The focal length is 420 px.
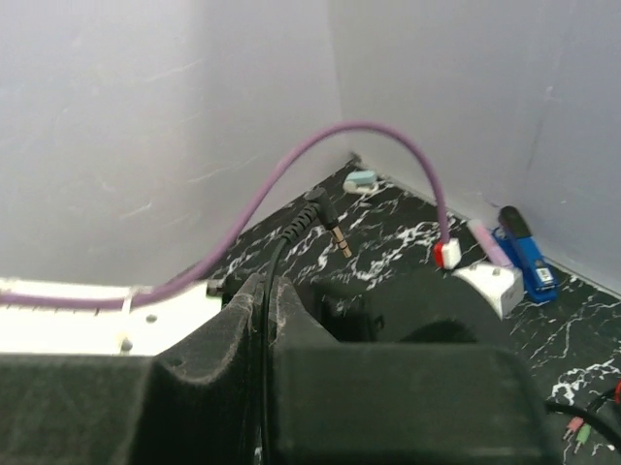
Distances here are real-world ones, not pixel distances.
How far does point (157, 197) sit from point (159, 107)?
153mm

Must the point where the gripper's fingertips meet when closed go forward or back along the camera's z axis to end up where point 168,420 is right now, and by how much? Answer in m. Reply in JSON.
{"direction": "back", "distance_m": 0.107}

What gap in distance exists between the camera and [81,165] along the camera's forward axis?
0.609m

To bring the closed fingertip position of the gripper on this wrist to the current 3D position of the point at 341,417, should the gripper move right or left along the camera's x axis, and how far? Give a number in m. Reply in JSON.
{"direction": "right", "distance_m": 0.018}

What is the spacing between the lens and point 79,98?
0.567 metres

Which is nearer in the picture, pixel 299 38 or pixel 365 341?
pixel 365 341

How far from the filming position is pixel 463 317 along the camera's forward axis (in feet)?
0.711

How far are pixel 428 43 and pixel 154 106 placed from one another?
1.412 feet

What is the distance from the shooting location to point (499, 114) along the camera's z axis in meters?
0.623

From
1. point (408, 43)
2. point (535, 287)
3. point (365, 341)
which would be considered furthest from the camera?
point (408, 43)

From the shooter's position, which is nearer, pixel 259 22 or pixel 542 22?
pixel 542 22

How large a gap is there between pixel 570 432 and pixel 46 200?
74.2cm

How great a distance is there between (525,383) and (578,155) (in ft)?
2.082

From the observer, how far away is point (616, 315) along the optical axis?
574mm

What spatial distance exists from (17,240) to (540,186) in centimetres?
77.5

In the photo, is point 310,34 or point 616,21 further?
point 310,34

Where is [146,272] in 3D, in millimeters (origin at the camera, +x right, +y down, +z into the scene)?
(-305, 75, 762)

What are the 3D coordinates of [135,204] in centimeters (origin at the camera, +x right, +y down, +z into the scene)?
(-29.4, -4.6, 69.1)

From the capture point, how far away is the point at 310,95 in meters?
0.826

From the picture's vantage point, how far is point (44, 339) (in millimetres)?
200

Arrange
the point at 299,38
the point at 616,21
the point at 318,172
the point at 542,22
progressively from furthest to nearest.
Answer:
the point at 318,172 > the point at 299,38 > the point at 542,22 > the point at 616,21

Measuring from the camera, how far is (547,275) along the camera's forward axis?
59.4 cm

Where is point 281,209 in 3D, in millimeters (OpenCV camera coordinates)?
(-60, -46, 862)

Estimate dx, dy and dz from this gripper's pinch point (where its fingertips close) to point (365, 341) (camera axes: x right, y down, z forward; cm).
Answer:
(4.8, 4.5, 10.1)

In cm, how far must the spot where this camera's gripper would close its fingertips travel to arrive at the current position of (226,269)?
63.2

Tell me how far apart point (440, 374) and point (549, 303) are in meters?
0.664

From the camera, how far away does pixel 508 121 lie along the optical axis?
615 millimetres
